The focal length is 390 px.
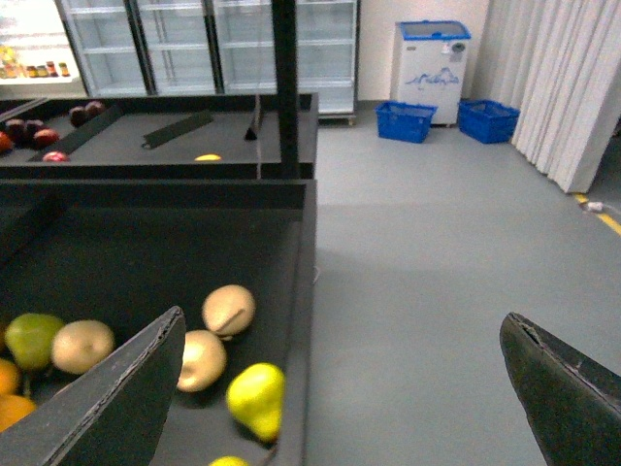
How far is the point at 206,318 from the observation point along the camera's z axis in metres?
0.58

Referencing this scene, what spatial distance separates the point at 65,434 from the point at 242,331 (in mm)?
554

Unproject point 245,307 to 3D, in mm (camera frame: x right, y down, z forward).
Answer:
(-99, 106, 590)

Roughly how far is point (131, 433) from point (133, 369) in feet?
0.04

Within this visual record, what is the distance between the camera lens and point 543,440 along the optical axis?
0.275 feet

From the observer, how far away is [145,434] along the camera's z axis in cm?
8.0

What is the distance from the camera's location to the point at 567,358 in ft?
0.26

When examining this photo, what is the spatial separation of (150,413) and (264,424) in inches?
16.07

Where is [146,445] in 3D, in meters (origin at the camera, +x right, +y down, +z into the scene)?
(-0.035, 0.044, 0.081)

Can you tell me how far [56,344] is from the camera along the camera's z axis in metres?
0.53

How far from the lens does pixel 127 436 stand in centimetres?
7.4

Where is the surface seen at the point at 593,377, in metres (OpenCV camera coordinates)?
(0.054, 0.027, 0.073)

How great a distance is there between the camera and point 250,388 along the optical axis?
0.46 m

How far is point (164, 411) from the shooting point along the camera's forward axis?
3.47 inches

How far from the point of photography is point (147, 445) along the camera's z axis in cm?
8.2

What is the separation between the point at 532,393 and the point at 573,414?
0.038 feet

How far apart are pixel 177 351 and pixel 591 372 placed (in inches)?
3.51
